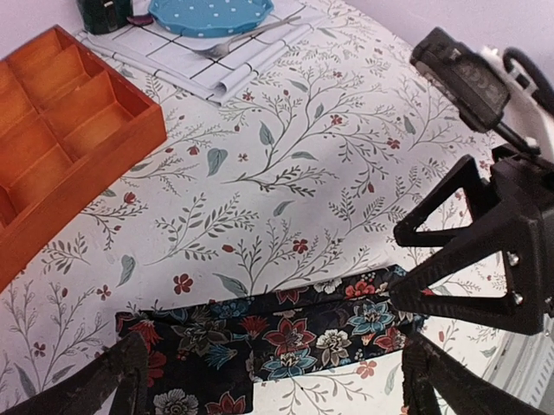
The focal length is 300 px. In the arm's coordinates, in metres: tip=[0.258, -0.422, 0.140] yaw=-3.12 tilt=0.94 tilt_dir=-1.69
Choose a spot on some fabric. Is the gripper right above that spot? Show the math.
Fabric: at (210, 350)
Where the gripper would land: (248, 349)
Gap right in the picture ~ -0.024 m
Gap up in the picture ~ -0.001 m
Picture right, in the arm's axes = (cos(yaw), sin(yaw)) = (cos(-3.12), sin(-3.12)) = (-1.000, -0.022)
Picture up, in the arm's axes = (-sin(yaw), cos(yaw)) = (0.022, -1.000)
Move = gap right * picture right + gap up * picture up = -0.024 * (-1.000, -0.022) + (-0.001) * (0.022, -1.000) = (0.024, 0.002) m
Target = tip + move = (0.258, -0.422) + (0.024, 0.002) = (0.282, -0.420) m
Distance to move = sqrt(0.024**2 + 0.002**2) = 0.024 m
Lined up (within 0.02 m)? 0.024 >= 0.02, so no
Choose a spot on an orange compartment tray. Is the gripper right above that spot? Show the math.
Orange compartment tray: at (78, 124)
Where the gripper would land: (248, 349)
Gap right in the picture ~ -0.193 m
Gap up in the picture ~ 0.200 m
Picture right, in the arm's axes = (cos(yaw), sin(yaw)) = (cos(-3.12), sin(-3.12)) = (-1.000, -0.022)
Picture up, in the arm's axes = (-sin(yaw), cos(yaw)) = (0.022, -1.000)
Move = gap right * picture right + gap up * picture up = -0.193 * (-1.000, -0.022) + 0.200 * (0.022, -1.000) = (0.197, -0.196) m
Target = tip + move = (0.258, -0.422) + (0.197, -0.196) = (0.455, -0.618) m
Distance to move = sqrt(0.197**2 + (-0.196)**2) = 0.278 m
Lined up (within 0.02 m)? 0.278 >= 0.02, so no
